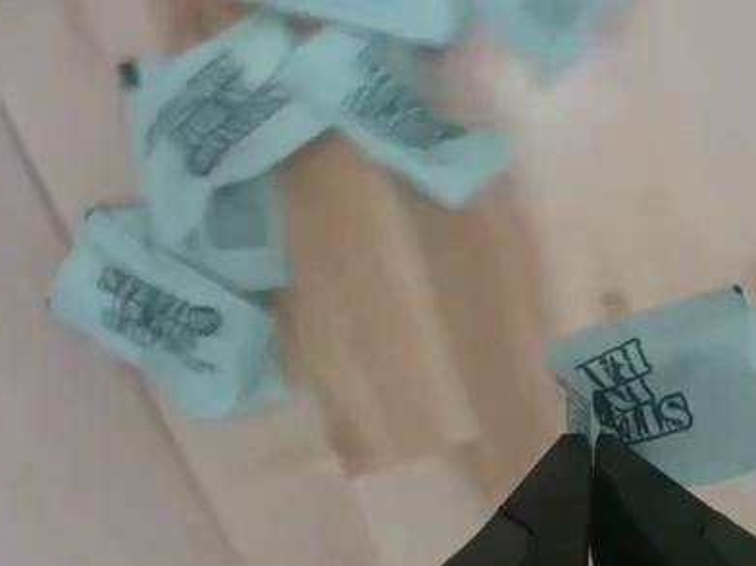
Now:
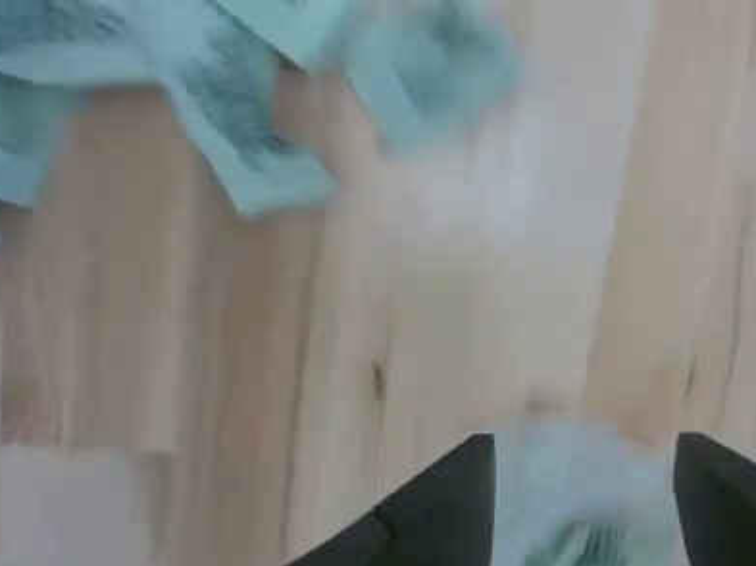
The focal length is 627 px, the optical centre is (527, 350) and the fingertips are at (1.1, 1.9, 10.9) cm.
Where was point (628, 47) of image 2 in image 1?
out of view
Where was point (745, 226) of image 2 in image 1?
out of view
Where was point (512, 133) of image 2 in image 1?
[650, 19]
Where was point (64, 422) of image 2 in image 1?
[386, 446]
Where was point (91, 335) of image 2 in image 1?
[375, 369]
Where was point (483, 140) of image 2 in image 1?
[626, 32]
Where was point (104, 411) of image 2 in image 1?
[410, 427]
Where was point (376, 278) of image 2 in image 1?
[578, 211]
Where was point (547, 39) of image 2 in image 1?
out of view
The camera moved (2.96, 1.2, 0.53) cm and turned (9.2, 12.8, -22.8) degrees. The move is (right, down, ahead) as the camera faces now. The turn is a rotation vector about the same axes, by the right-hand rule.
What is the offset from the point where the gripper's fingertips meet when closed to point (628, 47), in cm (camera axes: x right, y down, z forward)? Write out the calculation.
Match in image 1: out of view, so can't triangulate
Estimated depth ≈ 20.6 cm
Right of the camera = (x - centre x) · depth / focal length = (628 - 527) · 20.6 / 627 = 3.3 cm
Down from the camera = (y - centre y) · depth / focal length = (47 - 350) · 20.6 / 627 = -10.0 cm
From the fingertips = (right, down, depth) - fingertips = (3.3, -10.0, 20.6) - (1.1, 1.9, 10.9) = (2.2, -11.9, 9.7) cm
Between the fingers? no
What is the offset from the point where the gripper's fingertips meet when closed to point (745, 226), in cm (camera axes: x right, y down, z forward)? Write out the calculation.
Match in image 1: out of view, so can't triangulate
Estimated depth ≈ 23.4 cm
Right of the camera = (x - centre x) · depth / focal length = (745 - 527) · 23.4 / 627 = 8.1 cm
Down from the camera = (y - centre y) · depth / focal length = (226 - 350) · 23.4 / 627 = -4.6 cm
From the fingertips = (right, down, depth) - fingertips = (8.1, -4.6, 23.4) - (1.1, 1.9, 10.9) = (7.0, -6.5, 12.5) cm
Between the fingers? no
